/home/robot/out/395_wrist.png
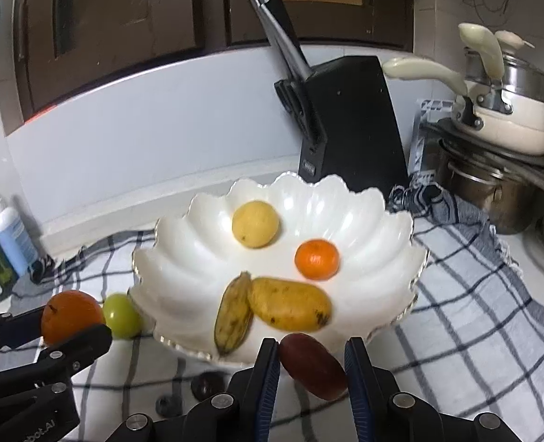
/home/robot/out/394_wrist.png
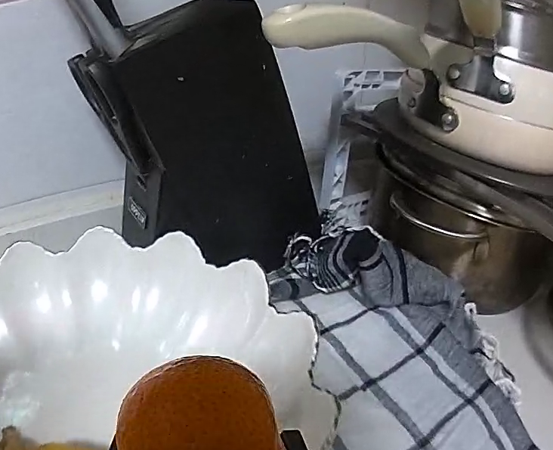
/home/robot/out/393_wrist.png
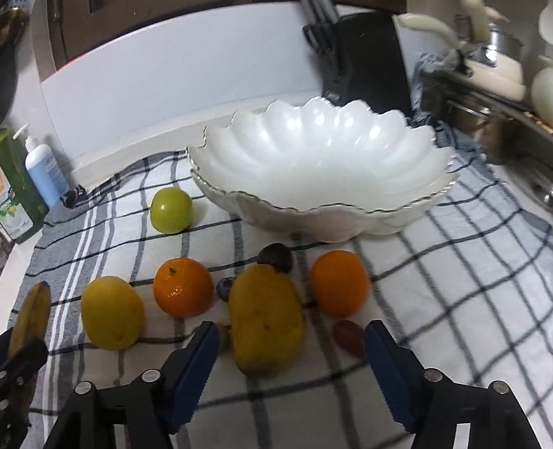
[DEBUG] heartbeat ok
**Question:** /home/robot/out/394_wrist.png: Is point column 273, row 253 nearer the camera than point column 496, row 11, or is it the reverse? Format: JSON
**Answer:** {"estimate": "point column 496, row 11"}

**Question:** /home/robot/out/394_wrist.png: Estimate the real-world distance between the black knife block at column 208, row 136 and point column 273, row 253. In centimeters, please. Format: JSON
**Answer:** {"estimate_cm": 12.5}

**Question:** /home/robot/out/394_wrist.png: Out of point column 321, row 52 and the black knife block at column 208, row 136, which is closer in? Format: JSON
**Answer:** {"estimate": "black knife block at column 208, row 136"}

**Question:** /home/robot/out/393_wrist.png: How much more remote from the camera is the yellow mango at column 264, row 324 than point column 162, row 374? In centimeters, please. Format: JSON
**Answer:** {"estimate_cm": 7.4}

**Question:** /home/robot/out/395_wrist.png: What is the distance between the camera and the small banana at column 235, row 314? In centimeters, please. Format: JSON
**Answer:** {"estimate_cm": 24.2}

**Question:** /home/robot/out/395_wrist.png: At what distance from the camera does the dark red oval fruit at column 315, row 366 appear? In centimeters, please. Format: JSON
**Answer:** {"estimate_cm": 10.2}

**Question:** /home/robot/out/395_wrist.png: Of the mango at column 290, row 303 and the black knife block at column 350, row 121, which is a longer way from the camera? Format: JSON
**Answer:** {"estimate": "black knife block"}

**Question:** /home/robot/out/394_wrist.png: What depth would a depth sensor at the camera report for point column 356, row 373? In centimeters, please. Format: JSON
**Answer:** {"estimate_cm": 32.1}

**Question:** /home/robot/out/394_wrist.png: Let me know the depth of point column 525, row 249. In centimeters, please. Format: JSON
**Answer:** {"estimate_cm": 36.6}

